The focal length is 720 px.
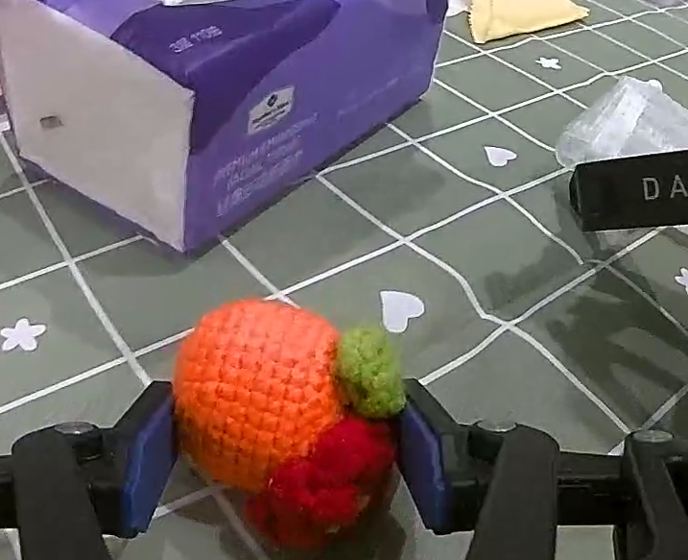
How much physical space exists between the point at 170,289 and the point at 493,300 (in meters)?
0.096

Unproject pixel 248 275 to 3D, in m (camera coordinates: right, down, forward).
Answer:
(-0.029, -0.001, 0.216)

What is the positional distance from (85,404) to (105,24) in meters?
0.103

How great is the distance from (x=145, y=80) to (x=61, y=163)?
0.214 ft

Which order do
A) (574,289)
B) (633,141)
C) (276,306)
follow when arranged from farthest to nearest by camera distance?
1. (633,141)
2. (574,289)
3. (276,306)

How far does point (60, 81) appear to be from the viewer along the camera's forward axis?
20.1 centimetres

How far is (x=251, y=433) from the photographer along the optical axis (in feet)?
0.436

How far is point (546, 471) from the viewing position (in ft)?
0.302

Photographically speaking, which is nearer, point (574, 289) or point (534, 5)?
point (574, 289)

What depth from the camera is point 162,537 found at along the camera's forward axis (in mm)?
148

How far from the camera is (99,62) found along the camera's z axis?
18.7 cm

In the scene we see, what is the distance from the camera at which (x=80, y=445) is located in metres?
0.105

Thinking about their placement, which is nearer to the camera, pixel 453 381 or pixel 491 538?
pixel 491 538

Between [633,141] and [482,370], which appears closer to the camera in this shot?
[482,370]

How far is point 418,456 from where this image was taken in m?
0.121

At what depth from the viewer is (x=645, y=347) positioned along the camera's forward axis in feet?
0.660

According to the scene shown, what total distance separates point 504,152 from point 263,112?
0.116 metres

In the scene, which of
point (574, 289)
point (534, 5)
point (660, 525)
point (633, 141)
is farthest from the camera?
point (534, 5)

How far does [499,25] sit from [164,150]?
25.2cm

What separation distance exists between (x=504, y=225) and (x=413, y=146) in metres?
0.057

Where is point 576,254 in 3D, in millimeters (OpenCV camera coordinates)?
(77, -8, 232)

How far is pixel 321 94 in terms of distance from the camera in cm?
22.7

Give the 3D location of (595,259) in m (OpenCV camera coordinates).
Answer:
(0.083, -0.006, 0.229)
